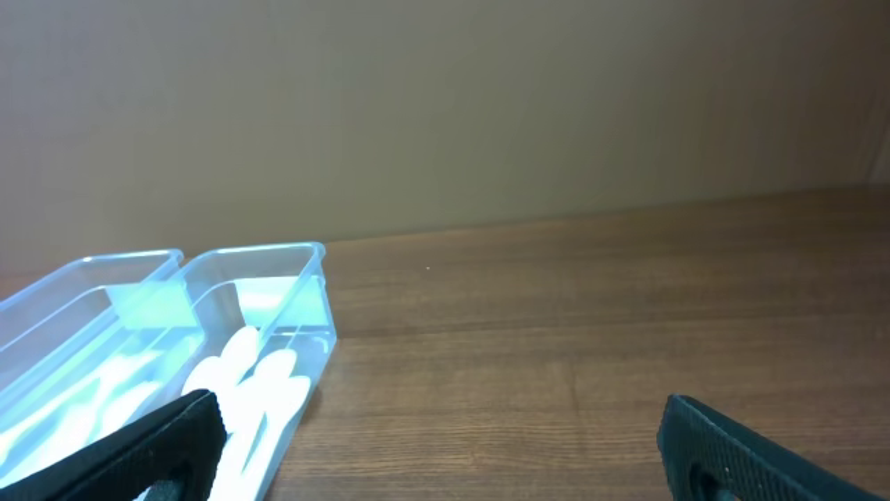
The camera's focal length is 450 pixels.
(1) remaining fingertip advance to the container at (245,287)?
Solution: 31.1 centimeters
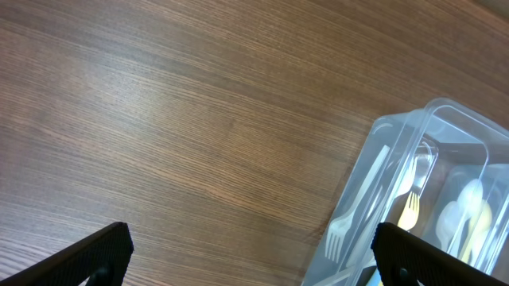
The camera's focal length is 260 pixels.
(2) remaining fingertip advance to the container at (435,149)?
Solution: 24.8 centimeters
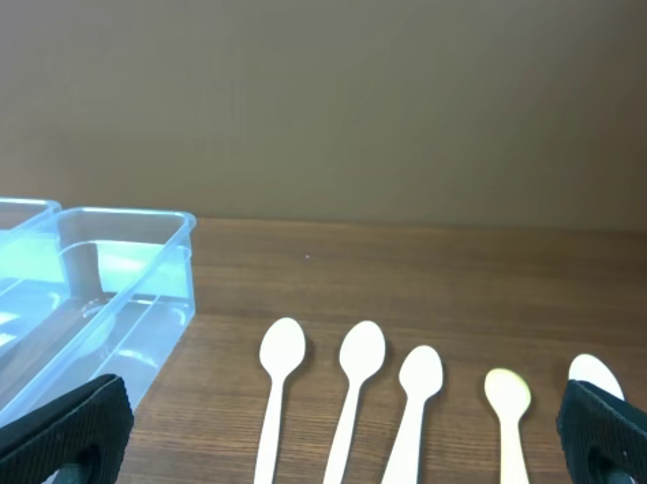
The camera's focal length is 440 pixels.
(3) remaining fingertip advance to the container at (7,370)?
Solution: 20.3 centimeters
